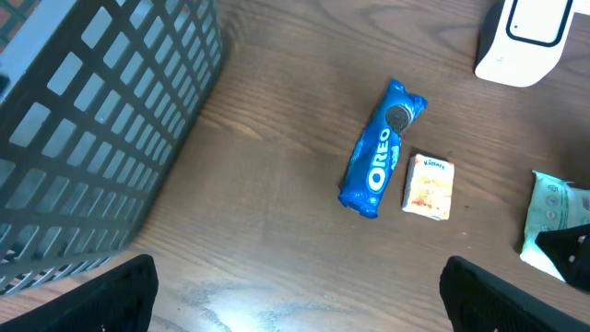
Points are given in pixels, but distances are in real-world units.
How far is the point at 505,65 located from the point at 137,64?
1.506 feet

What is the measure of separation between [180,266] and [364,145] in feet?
0.943

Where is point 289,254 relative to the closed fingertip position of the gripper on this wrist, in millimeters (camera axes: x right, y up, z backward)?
(-10, -79, -287)

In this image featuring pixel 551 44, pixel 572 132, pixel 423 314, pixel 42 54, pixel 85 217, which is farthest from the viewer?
pixel 572 132

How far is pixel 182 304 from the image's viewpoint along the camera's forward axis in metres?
0.366

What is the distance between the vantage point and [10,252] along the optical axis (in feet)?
0.641

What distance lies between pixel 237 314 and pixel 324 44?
402 mm

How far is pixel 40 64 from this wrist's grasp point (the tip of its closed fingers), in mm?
176

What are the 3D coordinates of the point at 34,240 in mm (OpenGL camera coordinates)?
(-185, -52, -208)

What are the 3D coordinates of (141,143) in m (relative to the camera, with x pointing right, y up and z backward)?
(-0.156, 0.024, -0.298)

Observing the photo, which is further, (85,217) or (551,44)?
(551,44)

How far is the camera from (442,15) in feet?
1.581

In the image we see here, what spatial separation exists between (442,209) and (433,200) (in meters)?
0.015

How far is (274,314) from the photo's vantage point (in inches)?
14.30

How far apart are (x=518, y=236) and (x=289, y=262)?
0.991 feet

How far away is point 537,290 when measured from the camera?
370 millimetres

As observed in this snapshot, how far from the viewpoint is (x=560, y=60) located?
1.505 feet

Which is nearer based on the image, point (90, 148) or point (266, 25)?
point (90, 148)

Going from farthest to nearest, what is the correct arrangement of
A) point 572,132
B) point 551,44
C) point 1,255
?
point 572,132 → point 551,44 → point 1,255

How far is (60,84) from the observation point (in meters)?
0.178

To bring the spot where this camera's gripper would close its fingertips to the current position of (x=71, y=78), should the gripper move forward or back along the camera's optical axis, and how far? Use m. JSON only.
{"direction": "forward", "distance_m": 0.089}

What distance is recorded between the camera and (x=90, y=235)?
0.275 meters

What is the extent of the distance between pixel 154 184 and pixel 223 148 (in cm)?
10.2

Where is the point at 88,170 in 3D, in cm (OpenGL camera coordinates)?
(-16.6, -0.3, -23.7)

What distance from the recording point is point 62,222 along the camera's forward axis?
0.230 m

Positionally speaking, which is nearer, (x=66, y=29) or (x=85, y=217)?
(x=66, y=29)

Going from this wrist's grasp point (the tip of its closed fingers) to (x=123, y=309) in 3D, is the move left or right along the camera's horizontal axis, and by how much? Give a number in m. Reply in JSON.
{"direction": "left", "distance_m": 0.047}
